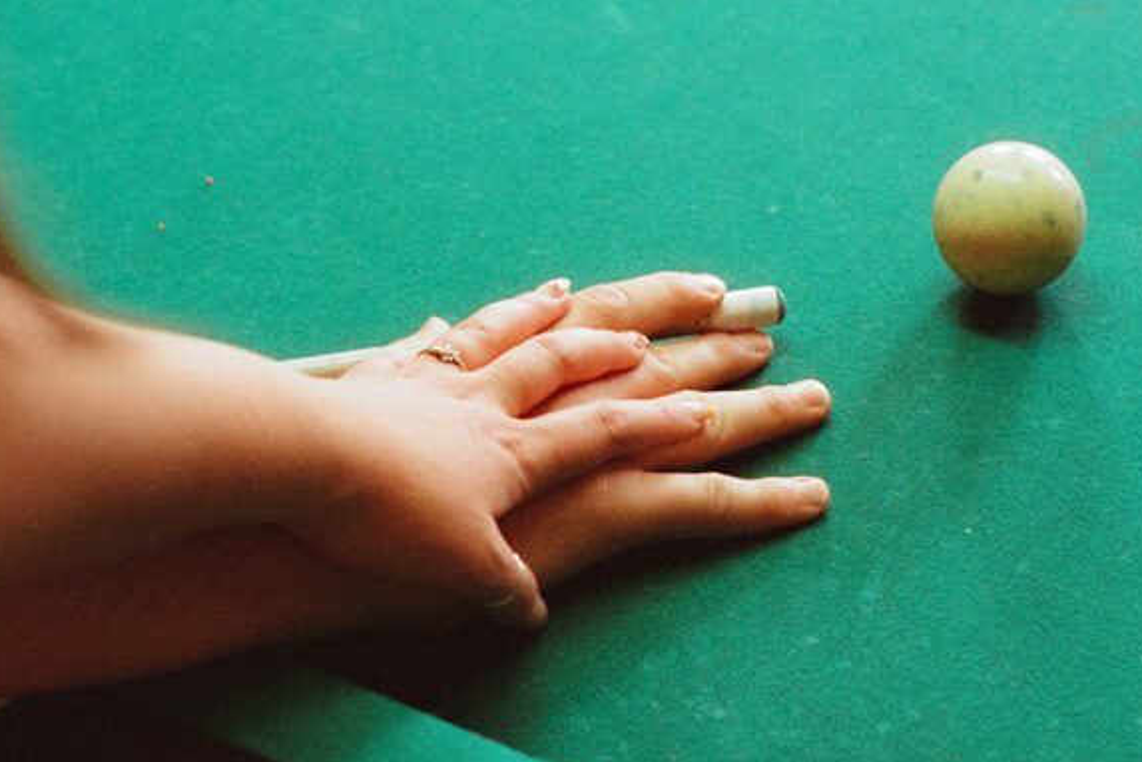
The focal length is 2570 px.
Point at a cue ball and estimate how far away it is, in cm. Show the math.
Location: (1009, 218)
Edge pixels: (993, 294), (1027, 142)
Span in pixels = sqrt((1027 - 993)^2 + (294 - 142)^2) = 156 px
True span ≈ 5.7 cm
Distance from the camera = focal length * true span / span in pixels = 2570 * 5.7 / 156 = 93.9 cm
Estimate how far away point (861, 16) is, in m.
1.073
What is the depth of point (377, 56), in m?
1.083
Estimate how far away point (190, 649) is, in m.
0.814
